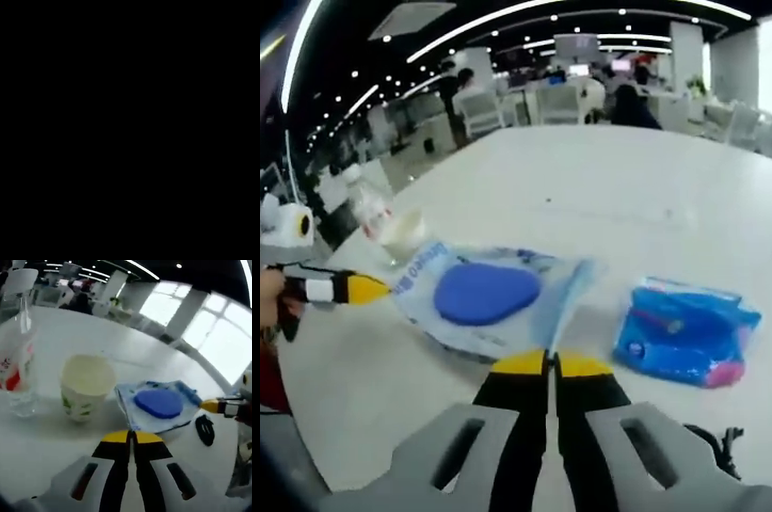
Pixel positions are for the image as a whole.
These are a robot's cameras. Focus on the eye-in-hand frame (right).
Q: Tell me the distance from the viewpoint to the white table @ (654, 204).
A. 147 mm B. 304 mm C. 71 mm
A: B. 304 mm
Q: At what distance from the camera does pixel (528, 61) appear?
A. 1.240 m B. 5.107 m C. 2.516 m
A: C. 2.516 m
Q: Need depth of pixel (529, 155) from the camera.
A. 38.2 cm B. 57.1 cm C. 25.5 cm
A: B. 57.1 cm
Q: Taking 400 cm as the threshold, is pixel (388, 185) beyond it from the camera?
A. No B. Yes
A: A. No
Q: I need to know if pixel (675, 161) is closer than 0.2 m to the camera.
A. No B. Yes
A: A. No
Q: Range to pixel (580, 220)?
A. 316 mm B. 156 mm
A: A. 316 mm
